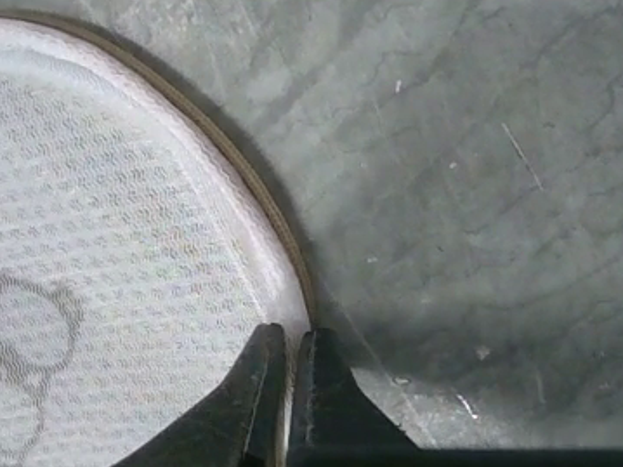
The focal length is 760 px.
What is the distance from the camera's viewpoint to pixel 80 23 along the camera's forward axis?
15.4cm

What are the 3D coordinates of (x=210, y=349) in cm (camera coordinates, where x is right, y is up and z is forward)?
(-2.1, -2.4, 15.7)

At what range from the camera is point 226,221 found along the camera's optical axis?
0.148m

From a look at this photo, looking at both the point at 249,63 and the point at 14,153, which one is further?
the point at 14,153

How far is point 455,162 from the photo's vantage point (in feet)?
0.429

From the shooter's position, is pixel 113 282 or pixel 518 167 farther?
pixel 113 282

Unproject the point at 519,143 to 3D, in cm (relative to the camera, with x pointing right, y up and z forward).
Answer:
(3.5, 1.5, 12.5)

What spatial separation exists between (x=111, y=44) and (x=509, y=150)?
8.0cm

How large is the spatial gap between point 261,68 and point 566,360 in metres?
0.077

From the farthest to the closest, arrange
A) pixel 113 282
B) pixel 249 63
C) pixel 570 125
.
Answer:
pixel 113 282 → pixel 249 63 → pixel 570 125

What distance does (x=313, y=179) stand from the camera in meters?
0.143

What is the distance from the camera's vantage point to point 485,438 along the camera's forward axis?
14.4 centimetres

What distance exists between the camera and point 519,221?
0.129 meters

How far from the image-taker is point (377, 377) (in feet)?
0.491

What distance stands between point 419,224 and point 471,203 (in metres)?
0.010

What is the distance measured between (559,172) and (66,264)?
106mm

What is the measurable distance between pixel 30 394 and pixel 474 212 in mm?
116

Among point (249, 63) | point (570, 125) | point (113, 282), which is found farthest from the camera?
point (113, 282)

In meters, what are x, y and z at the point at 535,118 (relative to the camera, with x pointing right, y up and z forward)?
(0.037, 0.019, 0.123)

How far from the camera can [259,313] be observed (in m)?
0.150

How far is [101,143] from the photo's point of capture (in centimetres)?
15.5

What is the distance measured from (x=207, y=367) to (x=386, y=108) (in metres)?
0.067

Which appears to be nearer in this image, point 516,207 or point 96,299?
point 516,207
